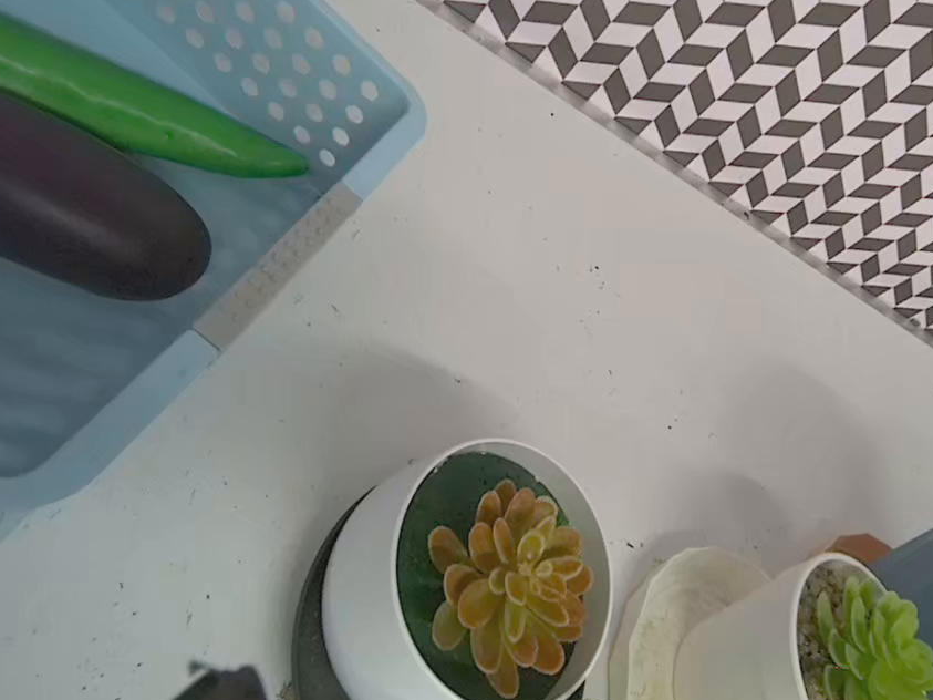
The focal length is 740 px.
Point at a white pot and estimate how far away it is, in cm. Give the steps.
Position in the image: (376, 665)
Opposite edges: (327, 652), (603, 537)
Apparent span = √((603 - 327)² + (652 - 537)²) = 299 px
Real span ≈ 11.1 cm
Distance = focal length × real span / apparent span = 740 × 11.1 / 299 = 27.5 cm
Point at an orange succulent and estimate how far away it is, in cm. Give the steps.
Position in the image: (517, 576)
Opposite edges: (468, 534), (561, 665)
Apparent span = √((561 - 468)² + (665 - 534)²) = 161 px
Real span ≈ 5.5 cm
Distance = focal length × real span / apparent span = 740 × 5.5 / 161 = 25.3 cm
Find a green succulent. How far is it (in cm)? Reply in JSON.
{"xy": [885, 678], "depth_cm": 32.4}
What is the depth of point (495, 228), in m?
0.45
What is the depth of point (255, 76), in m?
0.35
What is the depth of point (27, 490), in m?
0.19
